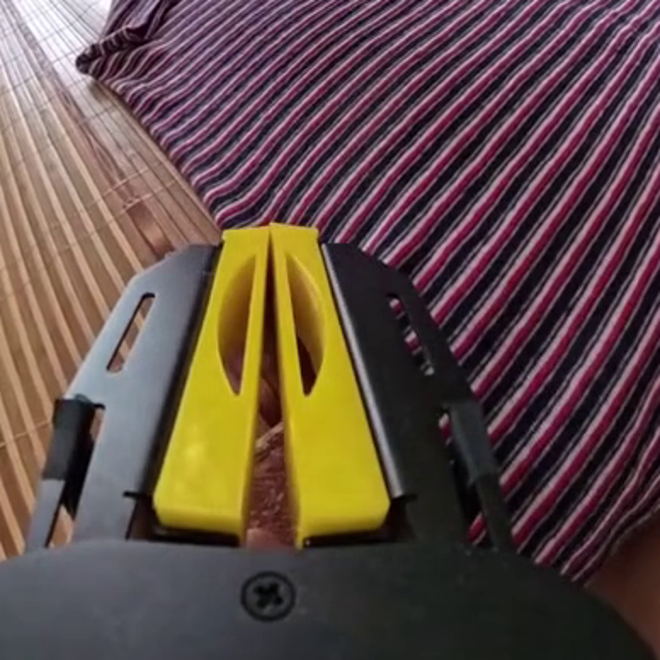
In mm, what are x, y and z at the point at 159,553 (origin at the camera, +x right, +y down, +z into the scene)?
(-20, 29, 55)

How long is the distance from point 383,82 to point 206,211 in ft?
0.386

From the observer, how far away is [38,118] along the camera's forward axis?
0.964ft

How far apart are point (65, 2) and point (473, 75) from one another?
1.478 ft

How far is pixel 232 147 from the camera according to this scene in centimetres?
23.9

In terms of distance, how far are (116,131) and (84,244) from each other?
0.089 meters

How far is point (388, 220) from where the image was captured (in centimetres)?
19.9

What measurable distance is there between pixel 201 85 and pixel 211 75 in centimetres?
1.0

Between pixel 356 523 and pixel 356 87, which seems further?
pixel 356 87

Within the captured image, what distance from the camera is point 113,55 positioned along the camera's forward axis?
0.970ft

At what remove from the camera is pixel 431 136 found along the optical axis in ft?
0.695

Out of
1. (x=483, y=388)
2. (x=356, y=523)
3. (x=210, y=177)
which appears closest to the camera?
(x=356, y=523)

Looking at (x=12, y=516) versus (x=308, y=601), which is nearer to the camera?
(x=308, y=601)

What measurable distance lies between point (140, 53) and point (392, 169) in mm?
222

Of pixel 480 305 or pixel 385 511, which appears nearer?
pixel 385 511

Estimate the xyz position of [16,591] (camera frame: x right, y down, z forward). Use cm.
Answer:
(-3.7, 3.5, 4.7)

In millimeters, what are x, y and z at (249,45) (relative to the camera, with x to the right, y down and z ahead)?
(-50, -182, 267)

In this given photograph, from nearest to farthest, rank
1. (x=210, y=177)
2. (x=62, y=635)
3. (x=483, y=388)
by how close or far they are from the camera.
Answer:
(x=62, y=635) → (x=483, y=388) → (x=210, y=177)

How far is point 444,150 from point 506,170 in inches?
1.18

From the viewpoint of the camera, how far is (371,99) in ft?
0.752

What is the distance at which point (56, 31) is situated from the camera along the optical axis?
353 millimetres

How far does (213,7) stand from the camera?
295mm

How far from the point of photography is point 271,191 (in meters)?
0.223
